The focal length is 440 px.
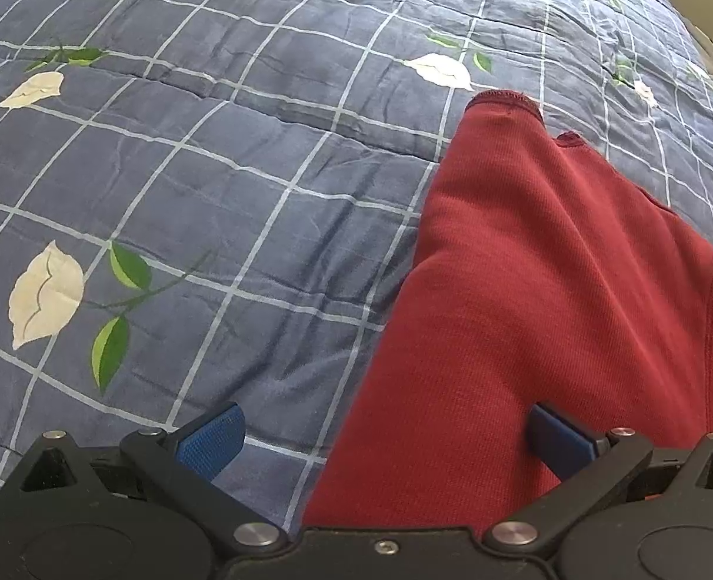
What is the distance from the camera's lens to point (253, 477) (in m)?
0.176

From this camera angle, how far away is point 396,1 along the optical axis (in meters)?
0.330

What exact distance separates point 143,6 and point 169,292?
24.3 centimetres

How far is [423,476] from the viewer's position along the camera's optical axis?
121 mm

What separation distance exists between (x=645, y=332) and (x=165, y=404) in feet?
0.702

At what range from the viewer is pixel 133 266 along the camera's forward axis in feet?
0.625

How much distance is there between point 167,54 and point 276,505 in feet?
0.909

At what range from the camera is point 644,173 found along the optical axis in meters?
0.301

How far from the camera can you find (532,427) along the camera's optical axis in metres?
0.131

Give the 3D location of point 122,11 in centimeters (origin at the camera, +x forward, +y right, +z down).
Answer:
(25.3, -18.4, -21.3)

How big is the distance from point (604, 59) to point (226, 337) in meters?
0.448

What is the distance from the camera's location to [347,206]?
235 mm

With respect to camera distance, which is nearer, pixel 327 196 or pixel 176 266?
pixel 176 266

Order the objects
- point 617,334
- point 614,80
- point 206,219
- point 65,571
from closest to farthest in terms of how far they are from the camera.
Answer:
1. point 65,571
2. point 617,334
3. point 206,219
4. point 614,80

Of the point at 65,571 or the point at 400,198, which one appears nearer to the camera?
the point at 65,571

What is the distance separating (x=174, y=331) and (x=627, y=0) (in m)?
0.763

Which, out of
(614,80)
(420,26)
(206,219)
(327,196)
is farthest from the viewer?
(614,80)

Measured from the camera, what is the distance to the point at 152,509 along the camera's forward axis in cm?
6.2

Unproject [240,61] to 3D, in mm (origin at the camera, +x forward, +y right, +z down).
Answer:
(260, -79, -152)

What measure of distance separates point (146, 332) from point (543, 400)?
164 millimetres

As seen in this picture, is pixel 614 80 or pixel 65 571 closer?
pixel 65 571

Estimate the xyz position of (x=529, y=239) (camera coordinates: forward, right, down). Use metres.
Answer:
(0.173, 0.071, -0.021)

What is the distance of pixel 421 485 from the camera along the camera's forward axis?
0.392 ft
